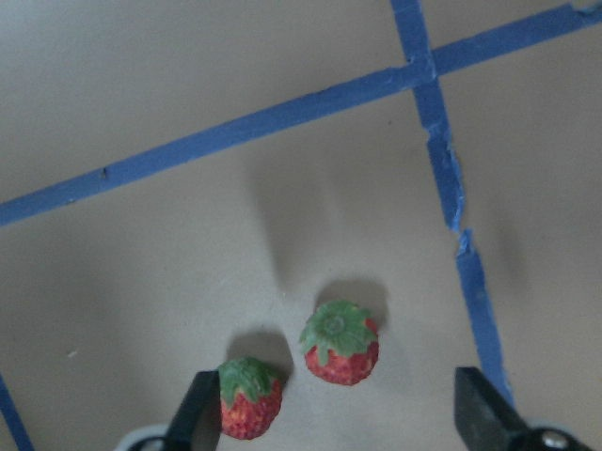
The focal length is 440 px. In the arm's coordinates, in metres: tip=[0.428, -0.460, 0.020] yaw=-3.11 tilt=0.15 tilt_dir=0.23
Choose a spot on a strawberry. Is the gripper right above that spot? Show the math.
Strawberry: at (340, 338)
Going straight down, the gripper lands at: (337, 376)
Error right in the image ≈ 0.000 m
Error up in the image ≈ 0.013 m
Image right, in the arm's axes = (cos(yaw), sin(yaw)) = (cos(-3.11), sin(-3.11)) = (-1.000, -0.032)
Image up, in the arm's axes = (-sin(yaw), cos(yaw)) = (0.032, -1.000)
Move = error right × image right + error up × image up = 0.000 × (-1.000, -0.032) + 0.013 × (0.032, -1.000) = (0.000, -0.013) m
Target = tip + move = (0.428, -0.460) + (0.000, -0.013) = (0.428, -0.473) m
Distance to move = √(0.000² + (-0.013)²) = 0.013 m
Lined up (within 0.02 m)? 0.013 < 0.02, so yes
